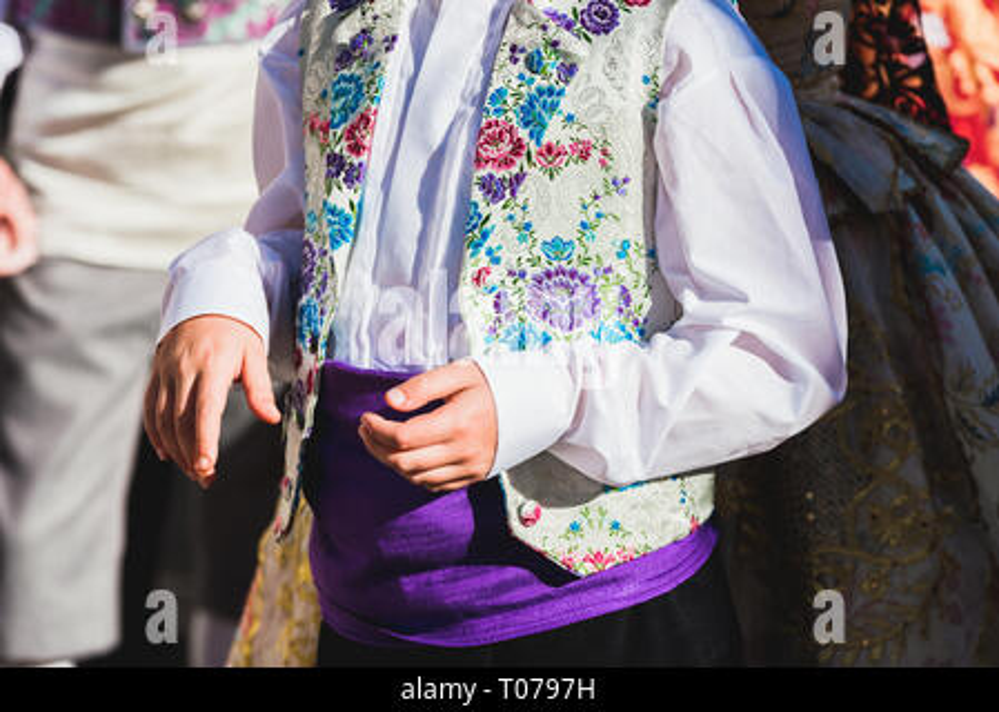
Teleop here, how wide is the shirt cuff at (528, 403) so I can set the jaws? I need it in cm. 5.4 cm
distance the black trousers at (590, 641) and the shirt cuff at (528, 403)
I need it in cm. 21.4 cm
